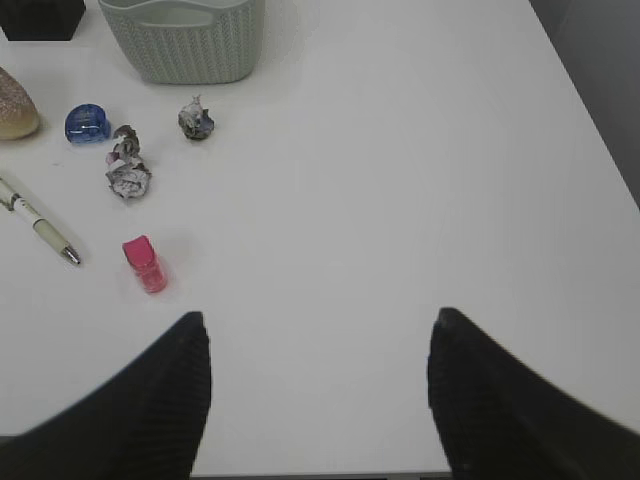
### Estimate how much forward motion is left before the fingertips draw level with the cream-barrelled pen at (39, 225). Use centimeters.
About 26.5 centimeters.

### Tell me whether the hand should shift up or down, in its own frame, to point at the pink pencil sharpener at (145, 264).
Down.

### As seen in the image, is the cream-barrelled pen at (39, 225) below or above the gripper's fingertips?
Above.

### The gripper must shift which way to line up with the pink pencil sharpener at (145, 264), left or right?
Left.

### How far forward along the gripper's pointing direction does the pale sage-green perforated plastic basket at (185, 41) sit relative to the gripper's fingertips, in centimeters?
About 39.9 centimeters.

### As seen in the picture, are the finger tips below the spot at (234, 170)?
Yes.

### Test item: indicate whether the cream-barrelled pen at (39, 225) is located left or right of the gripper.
Left.

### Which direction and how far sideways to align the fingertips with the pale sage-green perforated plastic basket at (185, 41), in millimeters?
Left by 117 millimeters.

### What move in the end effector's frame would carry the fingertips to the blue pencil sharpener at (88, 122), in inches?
Left by 8.1 inches, down by 1.3 inches and forward by 14.3 inches.

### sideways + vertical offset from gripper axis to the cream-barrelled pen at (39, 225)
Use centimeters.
Left by 21.7 centimeters and down by 9.3 centimeters.

